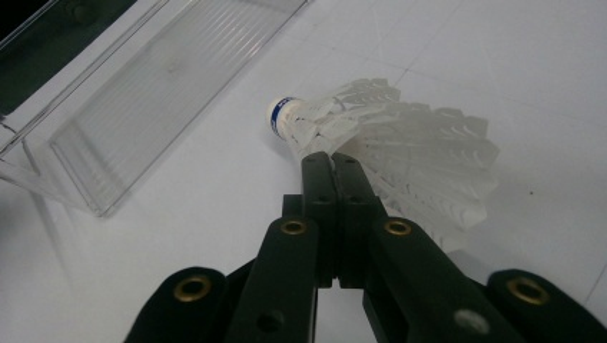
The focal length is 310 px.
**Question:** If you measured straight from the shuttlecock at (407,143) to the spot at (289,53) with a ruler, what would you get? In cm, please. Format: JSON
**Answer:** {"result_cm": 14.9}

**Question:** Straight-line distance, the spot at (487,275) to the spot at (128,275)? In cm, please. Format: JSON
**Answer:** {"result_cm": 19.7}

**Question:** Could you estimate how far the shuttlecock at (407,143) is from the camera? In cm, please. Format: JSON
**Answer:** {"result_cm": 12.6}

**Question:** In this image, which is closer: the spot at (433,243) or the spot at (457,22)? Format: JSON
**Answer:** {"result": "spot at (433,243)"}

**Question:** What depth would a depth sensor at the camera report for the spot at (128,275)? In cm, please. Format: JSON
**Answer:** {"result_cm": 19.2}

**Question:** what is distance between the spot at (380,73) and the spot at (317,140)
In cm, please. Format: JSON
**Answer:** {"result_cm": 9.0}

